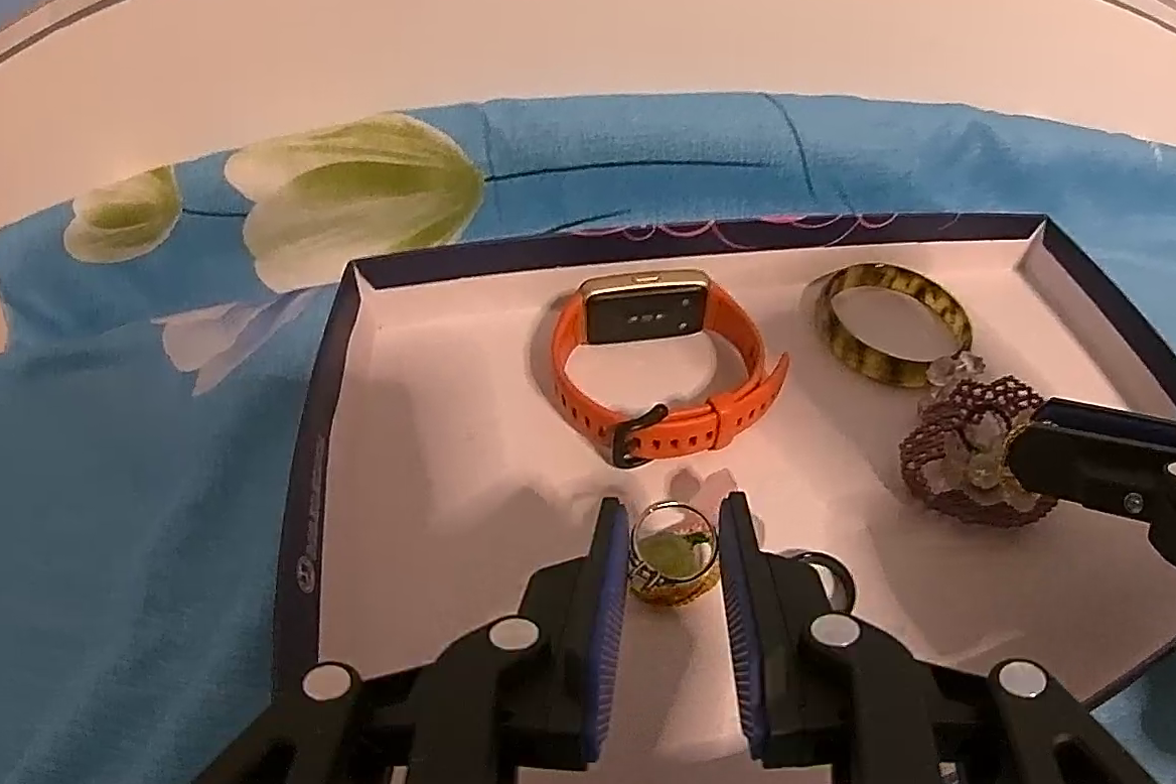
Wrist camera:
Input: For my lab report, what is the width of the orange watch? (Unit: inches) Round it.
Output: 3
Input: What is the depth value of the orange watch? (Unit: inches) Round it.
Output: 8
